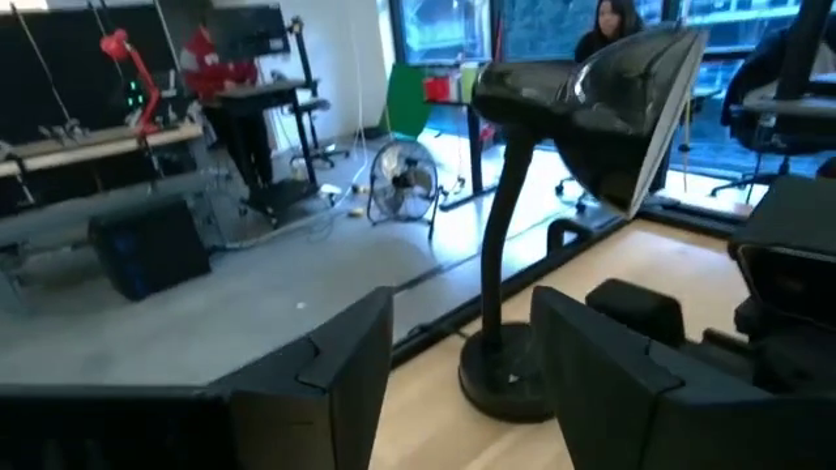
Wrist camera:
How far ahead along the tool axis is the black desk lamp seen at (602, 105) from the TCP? 20.4 cm or so.
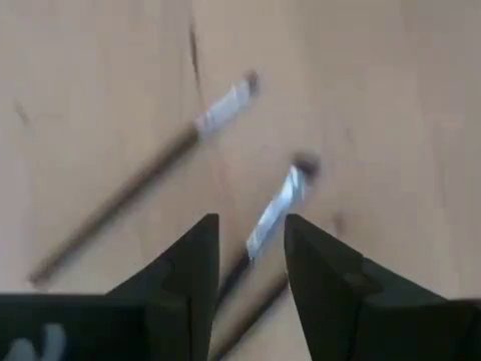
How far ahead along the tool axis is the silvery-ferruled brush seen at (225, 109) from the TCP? 5.6 cm or so.
